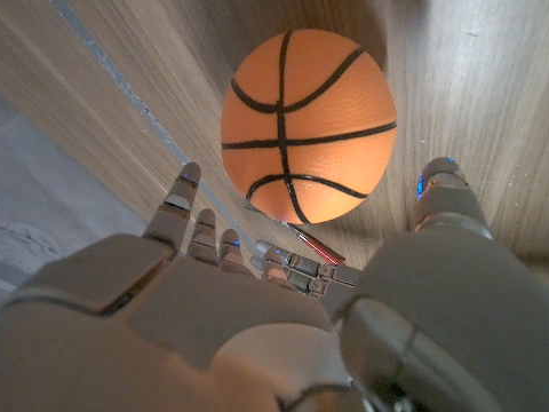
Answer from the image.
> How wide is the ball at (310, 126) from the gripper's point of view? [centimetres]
9.8cm
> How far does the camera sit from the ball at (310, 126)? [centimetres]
12.2cm
